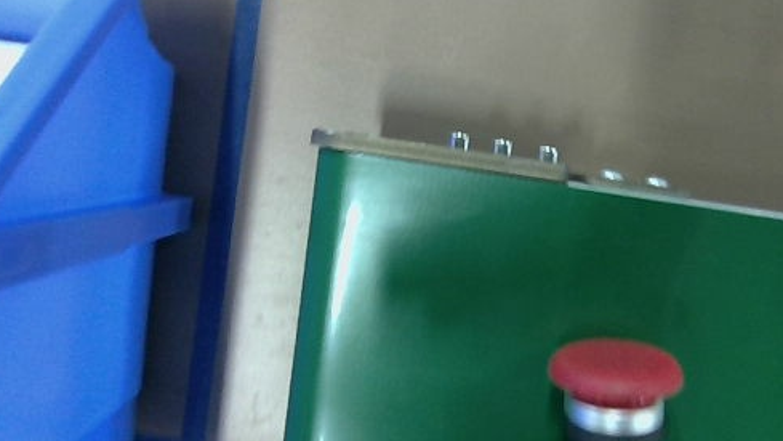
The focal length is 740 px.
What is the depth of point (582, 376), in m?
0.233
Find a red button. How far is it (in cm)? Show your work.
Pixel: (606, 371)
Edges: (550, 373), (682, 373)
Apparent span = 682 − 550 = 132 px
Actual span ≈ 4.2 cm
Depth = focal length × actual span / apparent span = 740 × 4.2 / 132 = 23.5 cm
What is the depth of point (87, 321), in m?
0.249
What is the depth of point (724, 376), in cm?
24.0
